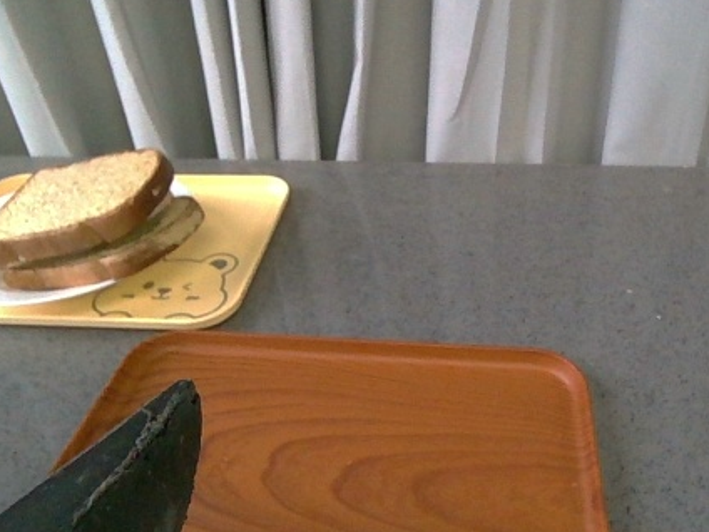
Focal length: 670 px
How far forward, along the gripper's axis, is the wooden tray @ column 397, row 494 from the tips of the jaws? Roughly is fine. Tell me briefly.
=> About 7 inches, forward only.
how far left right up down to get on the wooden tray @ column 397, row 494
Roughly is fine. Tell me briefly.
=> Roughly 1 inch to the left and 9 inches down.
